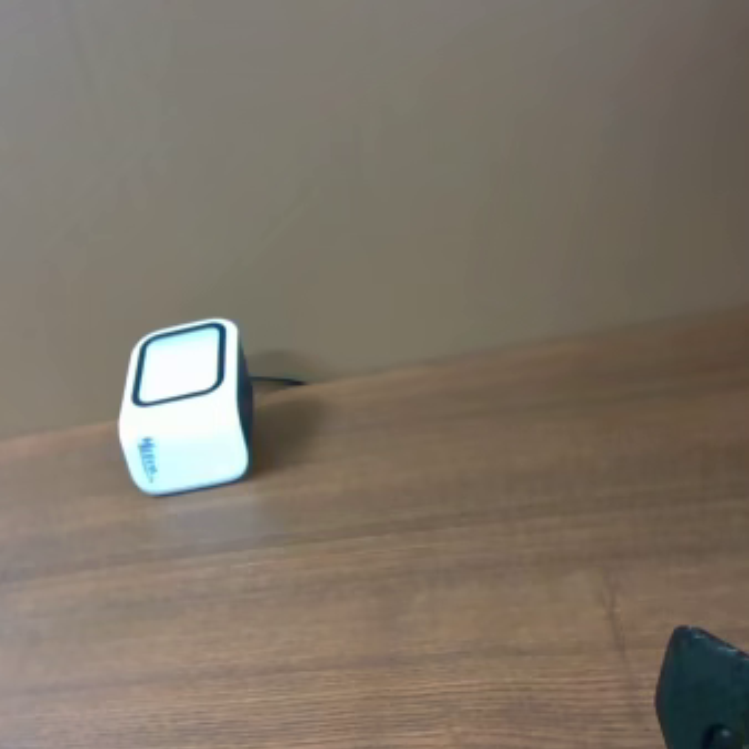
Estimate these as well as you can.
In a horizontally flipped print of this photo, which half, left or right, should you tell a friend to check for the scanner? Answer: right
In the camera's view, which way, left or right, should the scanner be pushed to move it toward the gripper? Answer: right
